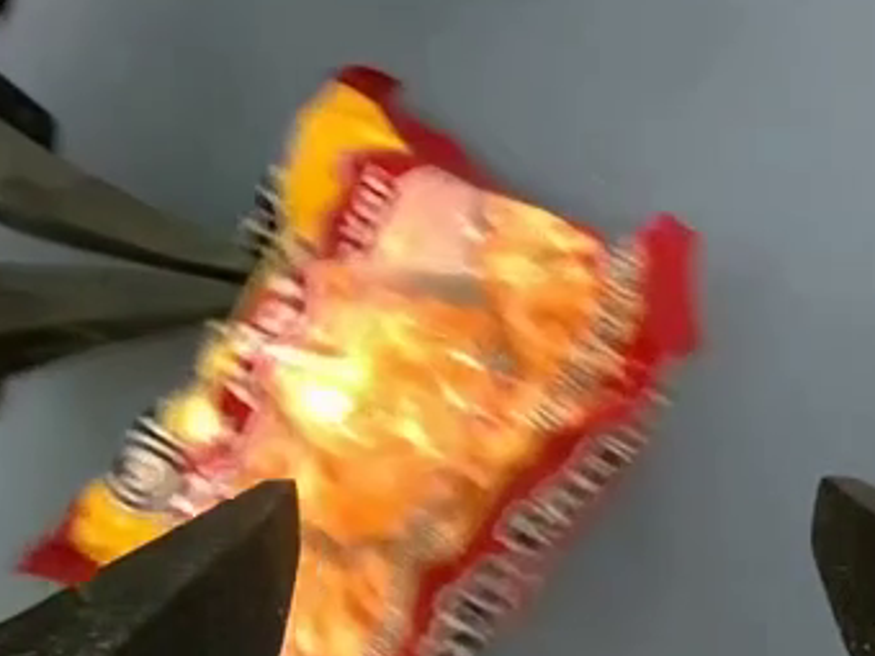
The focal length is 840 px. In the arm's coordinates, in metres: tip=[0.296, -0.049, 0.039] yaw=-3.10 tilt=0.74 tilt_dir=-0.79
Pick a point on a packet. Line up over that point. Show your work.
Packet: at (428, 412)
Where the gripper would land: (688, 523)
Offset right in the image ≈ -0.023 m
Offset up in the image ≈ 0.016 m
Image right, in the arm's axes = (cos(yaw), sin(yaw)) = (cos(-3.10), sin(-3.10)) = (-0.999, -0.042)
Image up, in the arm's axes = (-sin(yaw), cos(yaw)) = (0.042, -0.999)
Move = offset right × image right + offset up × image up = -0.023 × (-0.999, -0.042) + 0.016 × (0.042, -0.999) = (0.024, -0.015) m
Goal = tip + move = (0.296, -0.049) + (0.024, -0.015) = (0.320, -0.064) m
Length of the move = √(0.024² + (-0.015)²) = 0.028 m
Lined up before the move (within 0.02 m)? 0.028 ≥ 0.02, so no
